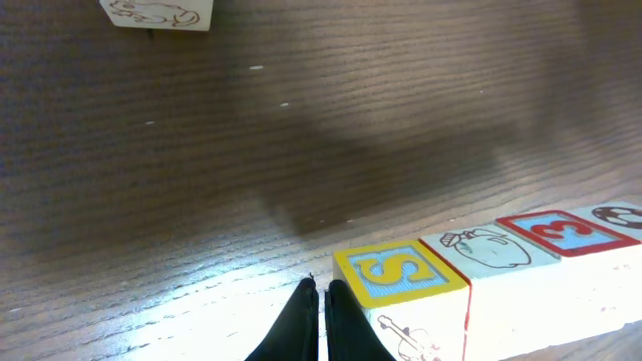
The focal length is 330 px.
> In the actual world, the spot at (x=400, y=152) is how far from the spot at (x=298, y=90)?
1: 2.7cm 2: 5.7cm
2
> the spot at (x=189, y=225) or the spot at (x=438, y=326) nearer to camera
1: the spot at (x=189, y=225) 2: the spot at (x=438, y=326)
2
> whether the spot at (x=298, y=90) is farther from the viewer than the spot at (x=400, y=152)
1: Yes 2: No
2
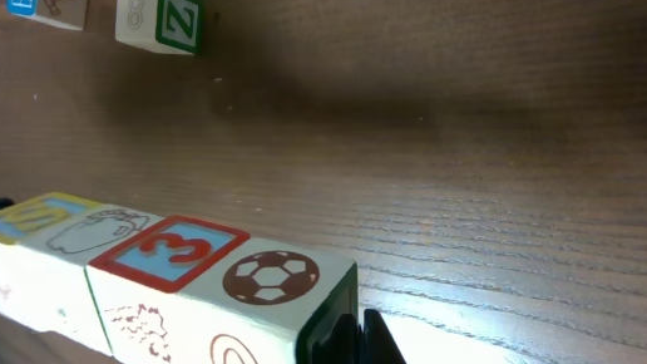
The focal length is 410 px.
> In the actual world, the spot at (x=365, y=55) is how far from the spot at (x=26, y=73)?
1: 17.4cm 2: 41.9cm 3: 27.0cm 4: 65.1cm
3
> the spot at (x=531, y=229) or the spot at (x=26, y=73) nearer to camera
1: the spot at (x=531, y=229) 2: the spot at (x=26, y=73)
1
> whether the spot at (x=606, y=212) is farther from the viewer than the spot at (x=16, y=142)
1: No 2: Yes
1
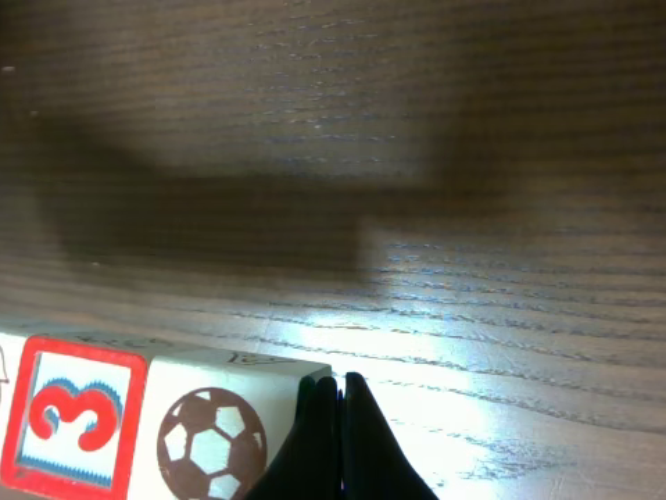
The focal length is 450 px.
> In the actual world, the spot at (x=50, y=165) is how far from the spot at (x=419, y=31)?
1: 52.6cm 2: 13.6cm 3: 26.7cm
2
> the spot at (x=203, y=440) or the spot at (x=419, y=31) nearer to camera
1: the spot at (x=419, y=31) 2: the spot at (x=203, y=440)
2
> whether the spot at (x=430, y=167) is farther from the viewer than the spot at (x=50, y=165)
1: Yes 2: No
2
